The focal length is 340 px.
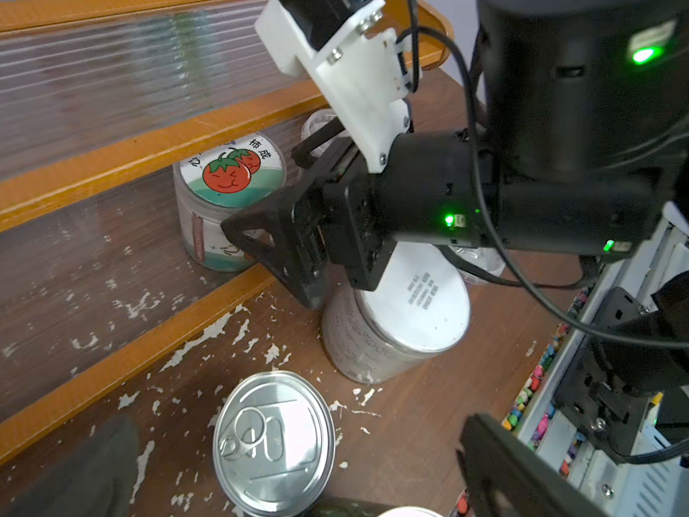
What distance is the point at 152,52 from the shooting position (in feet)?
0.646

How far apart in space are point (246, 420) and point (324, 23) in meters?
0.206

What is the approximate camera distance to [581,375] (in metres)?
0.387

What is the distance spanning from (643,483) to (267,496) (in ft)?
1.152

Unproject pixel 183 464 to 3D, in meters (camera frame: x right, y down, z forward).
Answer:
(-0.115, 0.135, 0.233)

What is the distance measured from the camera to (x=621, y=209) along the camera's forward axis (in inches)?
5.61

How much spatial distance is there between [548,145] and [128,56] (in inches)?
8.92

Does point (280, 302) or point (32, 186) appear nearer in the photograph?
point (32, 186)

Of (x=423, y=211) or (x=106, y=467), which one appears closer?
(x=106, y=467)

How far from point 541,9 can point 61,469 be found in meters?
0.148

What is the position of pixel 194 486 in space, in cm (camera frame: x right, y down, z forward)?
(-10.5, 14.7, 23.0)

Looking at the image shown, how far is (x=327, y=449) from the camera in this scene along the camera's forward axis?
0.217m

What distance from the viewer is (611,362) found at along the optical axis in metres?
0.399

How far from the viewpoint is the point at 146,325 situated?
0.261 m

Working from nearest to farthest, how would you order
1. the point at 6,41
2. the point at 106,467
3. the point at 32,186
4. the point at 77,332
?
the point at 106,467 < the point at 32,186 < the point at 6,41 < the point at 77,332

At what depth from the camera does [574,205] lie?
14.7 centimetres

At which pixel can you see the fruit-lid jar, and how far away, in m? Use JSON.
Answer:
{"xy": [230, 173], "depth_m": 0.235}

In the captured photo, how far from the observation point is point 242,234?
198mm
